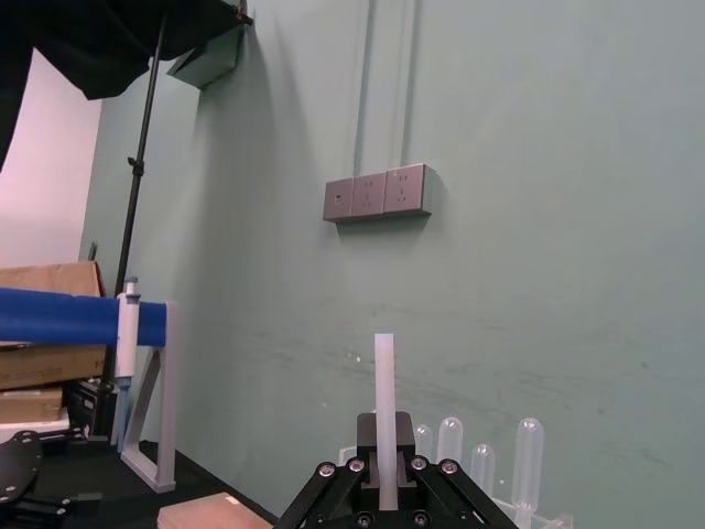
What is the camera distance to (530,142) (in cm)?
69.0

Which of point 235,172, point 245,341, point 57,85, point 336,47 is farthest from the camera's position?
point 57,85

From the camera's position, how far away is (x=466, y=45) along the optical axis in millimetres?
799

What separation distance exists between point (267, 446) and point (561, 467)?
686 millimetres

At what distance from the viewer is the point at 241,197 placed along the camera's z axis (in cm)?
126.7

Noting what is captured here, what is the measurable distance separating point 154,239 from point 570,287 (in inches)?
59.73

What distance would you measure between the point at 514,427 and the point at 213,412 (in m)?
0.882

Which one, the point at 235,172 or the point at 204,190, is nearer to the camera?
the point at 235,172

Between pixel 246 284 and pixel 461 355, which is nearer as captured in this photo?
pixel 461 355

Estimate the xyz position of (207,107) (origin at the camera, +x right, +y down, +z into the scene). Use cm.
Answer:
(-51.8, -57.0, 149.8)

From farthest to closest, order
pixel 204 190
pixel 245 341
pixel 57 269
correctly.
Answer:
pixel 57 269 > pixel 204 190 > pixel 245 341

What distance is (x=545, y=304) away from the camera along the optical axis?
0.639 metres

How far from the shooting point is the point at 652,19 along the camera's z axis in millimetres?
596

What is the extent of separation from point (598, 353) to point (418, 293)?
31.2 centimetres

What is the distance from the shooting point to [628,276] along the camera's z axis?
0.570m

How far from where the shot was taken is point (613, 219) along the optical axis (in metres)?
0.593

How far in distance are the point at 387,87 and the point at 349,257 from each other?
0.371m

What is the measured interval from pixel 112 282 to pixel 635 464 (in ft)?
6.752

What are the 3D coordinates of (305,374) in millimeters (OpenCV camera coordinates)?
(-115, 231, 978)

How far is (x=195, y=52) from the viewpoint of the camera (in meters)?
1.408

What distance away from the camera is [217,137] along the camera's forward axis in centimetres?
141.9

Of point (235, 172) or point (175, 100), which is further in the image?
point (175, 100)

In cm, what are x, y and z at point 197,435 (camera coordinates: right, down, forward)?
(-46.7, 48.2, 126.6)
